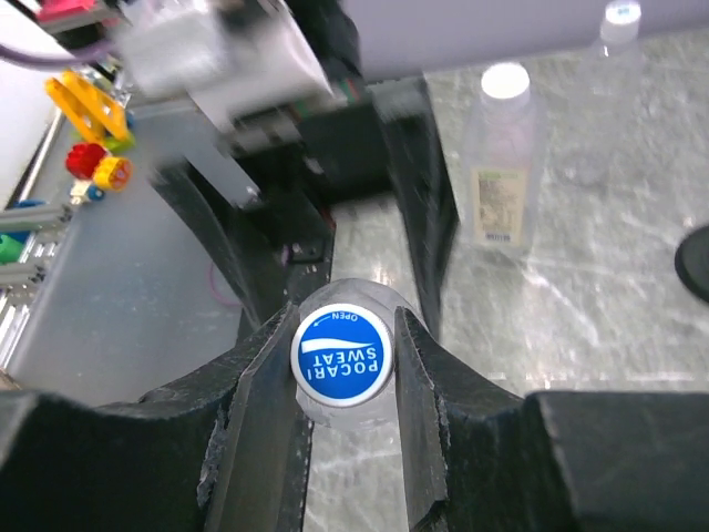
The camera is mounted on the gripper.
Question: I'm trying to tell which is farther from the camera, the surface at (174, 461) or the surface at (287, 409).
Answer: the surface at (287, 409)

